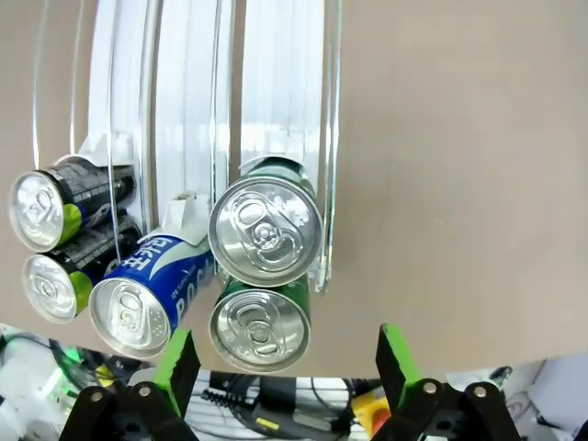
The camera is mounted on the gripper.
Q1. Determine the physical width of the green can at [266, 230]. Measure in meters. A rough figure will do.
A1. 0.05 m, roughly.

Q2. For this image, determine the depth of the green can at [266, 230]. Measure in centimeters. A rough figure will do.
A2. I'd estimate 14 cm.

